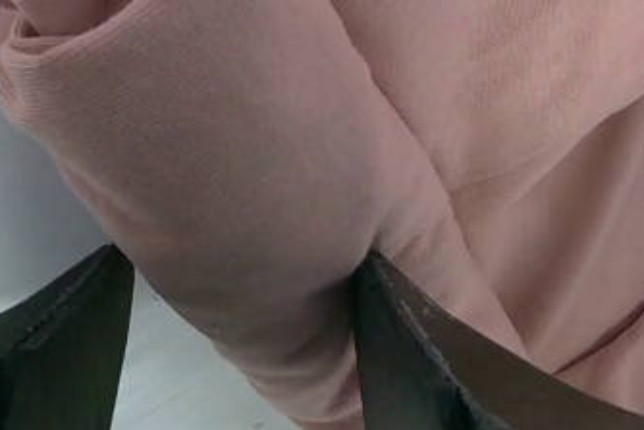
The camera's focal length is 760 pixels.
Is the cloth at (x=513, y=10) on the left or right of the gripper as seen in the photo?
The cloth at (x=513, y=10)? right.
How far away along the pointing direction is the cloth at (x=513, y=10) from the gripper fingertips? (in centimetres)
The cloth at (x=513, y=10): 4 cm.
